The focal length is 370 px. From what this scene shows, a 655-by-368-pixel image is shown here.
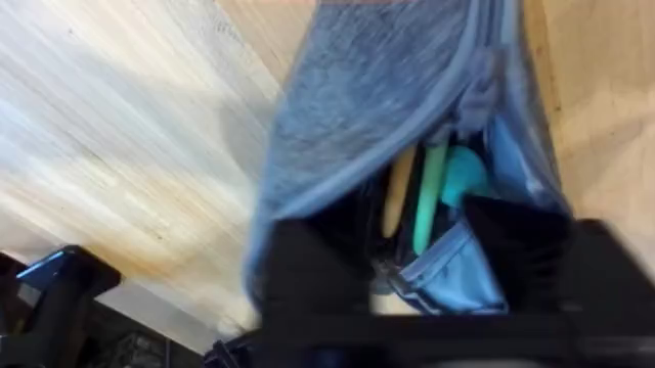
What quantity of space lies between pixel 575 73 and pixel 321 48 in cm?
16.2

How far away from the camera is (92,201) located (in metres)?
0.23

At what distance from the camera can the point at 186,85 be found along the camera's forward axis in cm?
20.0

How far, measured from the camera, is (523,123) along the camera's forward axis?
0.543 ft

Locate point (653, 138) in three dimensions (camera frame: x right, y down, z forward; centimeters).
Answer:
(23.5, -3.5, 26.7)

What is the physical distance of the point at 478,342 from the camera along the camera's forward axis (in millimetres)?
105

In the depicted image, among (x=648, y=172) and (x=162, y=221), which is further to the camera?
(x=648, y=172)

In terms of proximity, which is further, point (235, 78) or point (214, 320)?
point (214, 320)

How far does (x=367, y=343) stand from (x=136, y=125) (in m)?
0.18

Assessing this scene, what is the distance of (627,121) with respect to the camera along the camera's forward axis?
0.26 metres

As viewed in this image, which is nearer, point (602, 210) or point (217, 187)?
point (217, 187)

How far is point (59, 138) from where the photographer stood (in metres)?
0.21

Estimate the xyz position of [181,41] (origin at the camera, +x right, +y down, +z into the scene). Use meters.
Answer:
(-0.072, -0.074, 0.187)

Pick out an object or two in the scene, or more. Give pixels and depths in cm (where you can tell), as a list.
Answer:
- bag (359, 112)
- yellow-tan pen (397, 194)
- green pen (430, 199): 20.0 cm

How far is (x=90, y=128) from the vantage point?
0.679 feet

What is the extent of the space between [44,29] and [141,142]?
0.224 ft

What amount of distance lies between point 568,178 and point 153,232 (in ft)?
0.99

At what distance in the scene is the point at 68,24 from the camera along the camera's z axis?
17.6 centimetres
